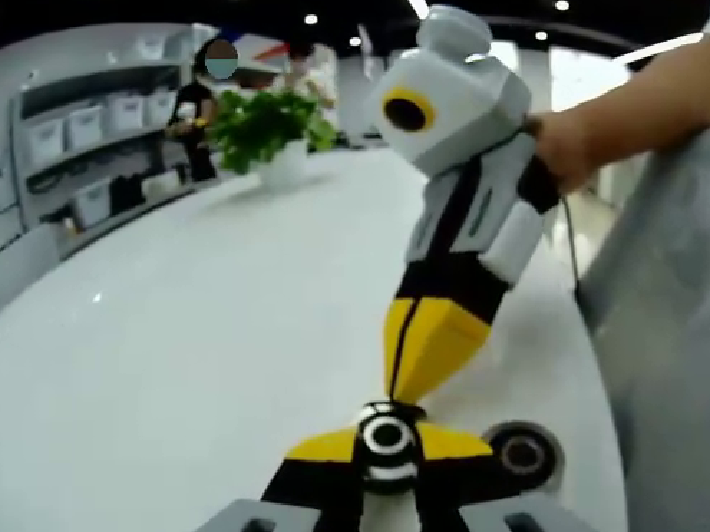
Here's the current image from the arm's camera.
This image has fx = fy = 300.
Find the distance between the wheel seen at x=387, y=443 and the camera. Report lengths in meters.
0.113 m.

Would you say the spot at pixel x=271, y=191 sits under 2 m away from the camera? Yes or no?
Yes.

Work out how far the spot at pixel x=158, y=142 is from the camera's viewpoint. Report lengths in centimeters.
219.8 cm.

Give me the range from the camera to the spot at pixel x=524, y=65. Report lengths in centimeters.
358.6 cm.

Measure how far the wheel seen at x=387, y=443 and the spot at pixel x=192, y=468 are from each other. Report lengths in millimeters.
108 mm.

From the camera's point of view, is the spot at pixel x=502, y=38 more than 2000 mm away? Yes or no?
Yes.

